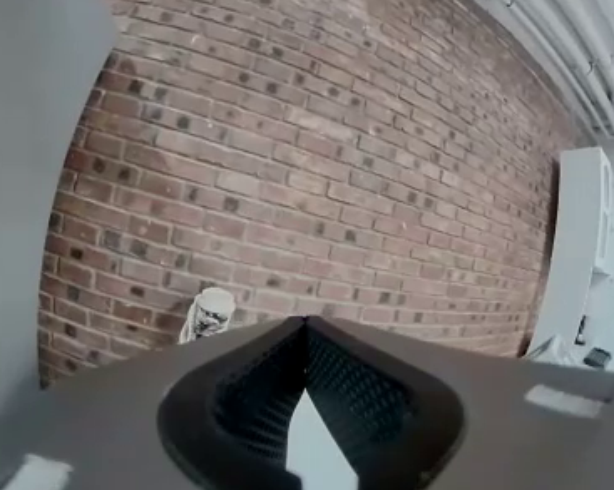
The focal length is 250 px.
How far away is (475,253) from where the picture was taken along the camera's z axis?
94.1 cm

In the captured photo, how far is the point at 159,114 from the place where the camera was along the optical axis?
52.5 centimetres

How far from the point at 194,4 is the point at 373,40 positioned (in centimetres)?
58.8

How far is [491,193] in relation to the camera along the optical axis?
93.2cm

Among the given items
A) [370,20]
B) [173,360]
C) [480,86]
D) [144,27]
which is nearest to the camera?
[173,360]

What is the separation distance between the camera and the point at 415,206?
805 millimetres

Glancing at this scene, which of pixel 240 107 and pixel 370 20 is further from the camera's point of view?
pixel 370 20

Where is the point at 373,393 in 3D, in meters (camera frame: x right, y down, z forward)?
(0.021, 0.047, 0.075)

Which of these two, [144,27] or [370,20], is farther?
[370,20]

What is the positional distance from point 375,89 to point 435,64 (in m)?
0.345

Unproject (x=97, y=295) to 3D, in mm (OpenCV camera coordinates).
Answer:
(-539, 152, 551)

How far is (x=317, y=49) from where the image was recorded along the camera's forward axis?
2.020 feet

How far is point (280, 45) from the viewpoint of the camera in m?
0.582

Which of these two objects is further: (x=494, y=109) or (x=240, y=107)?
(x=494, y=109)

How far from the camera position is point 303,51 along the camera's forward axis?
23.83 inches

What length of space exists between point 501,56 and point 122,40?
163.9cm

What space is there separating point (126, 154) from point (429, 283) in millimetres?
1021

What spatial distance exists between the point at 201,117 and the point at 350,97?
43.9 cm

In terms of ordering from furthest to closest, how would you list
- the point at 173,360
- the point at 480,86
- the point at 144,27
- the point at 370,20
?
1. the point at 480,86
2. the point at 370,20
3. the point at 144,27
4. the point at 173,360

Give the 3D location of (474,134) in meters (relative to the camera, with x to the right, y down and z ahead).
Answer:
(0.690, -0.424, 0.861)

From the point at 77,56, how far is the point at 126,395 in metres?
0.632

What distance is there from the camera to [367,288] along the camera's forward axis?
0.790m

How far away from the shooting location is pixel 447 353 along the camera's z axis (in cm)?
8.0
